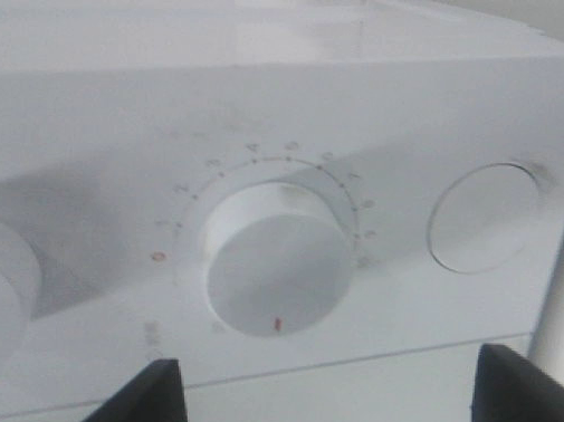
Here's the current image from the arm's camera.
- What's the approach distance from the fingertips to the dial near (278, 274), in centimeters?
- 2.2 cm
